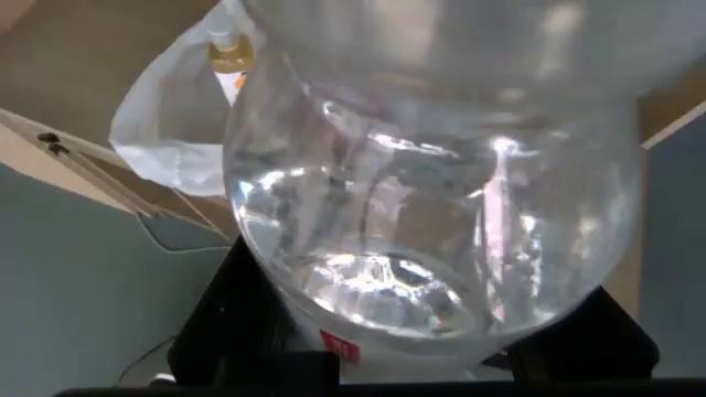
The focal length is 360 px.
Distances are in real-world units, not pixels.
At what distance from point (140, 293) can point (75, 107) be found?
719 millimetres

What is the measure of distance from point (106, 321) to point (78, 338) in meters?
0.09

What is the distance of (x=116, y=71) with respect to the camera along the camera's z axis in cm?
65.6

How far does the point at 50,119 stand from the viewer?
61.8 centimetres

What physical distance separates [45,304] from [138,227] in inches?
13.86

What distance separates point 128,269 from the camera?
3.817 feet

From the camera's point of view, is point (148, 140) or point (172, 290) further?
point (172, 290)

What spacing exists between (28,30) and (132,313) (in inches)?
32.00

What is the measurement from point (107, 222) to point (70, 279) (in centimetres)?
20.9

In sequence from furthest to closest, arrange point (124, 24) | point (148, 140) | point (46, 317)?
point (46, 317)
point (124, 24)
point (148, 140)

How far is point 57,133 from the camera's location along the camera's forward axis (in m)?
0.61

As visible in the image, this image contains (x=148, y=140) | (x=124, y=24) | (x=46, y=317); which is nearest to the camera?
(x=148, y=140)

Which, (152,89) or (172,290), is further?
(172,290)

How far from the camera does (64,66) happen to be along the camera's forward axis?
2.168 ft

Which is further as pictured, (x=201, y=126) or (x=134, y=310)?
(x=134, y=310)

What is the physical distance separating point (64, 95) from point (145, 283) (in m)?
0.71

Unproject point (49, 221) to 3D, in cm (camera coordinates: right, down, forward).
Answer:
(-104.1, 9.4, 122.3)

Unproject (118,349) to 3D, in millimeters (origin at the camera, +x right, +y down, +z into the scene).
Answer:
(-705, 471, 1075)

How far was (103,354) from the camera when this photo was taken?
3.509ft

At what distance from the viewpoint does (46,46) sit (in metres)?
0.68

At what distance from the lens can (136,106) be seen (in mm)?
543

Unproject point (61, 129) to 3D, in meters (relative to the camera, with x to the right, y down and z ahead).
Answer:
(-0.497, -0.110, 0.610)

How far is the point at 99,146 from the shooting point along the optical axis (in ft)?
1.96
